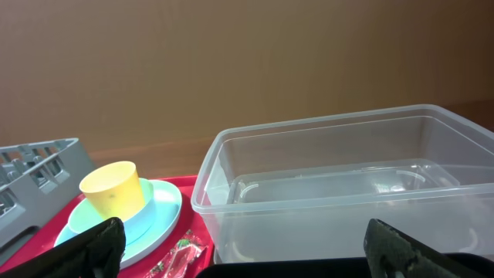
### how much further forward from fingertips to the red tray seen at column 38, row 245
About 20.2 centimetres.

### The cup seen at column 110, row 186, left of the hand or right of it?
Going by the photo, left.

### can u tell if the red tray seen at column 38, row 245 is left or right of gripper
I'm going with left.

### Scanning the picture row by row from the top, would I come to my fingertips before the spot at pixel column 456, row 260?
Yes.

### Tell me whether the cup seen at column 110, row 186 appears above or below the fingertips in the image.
In the image, the cup seen at column 110, row 186 is above the fingertips.

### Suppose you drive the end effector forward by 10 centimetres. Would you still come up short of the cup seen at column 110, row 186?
Yes.

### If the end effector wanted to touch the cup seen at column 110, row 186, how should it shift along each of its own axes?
The gripper should go 17.3 centimetres left, 11.8 centimetres down and 19.2 centimetres forward.

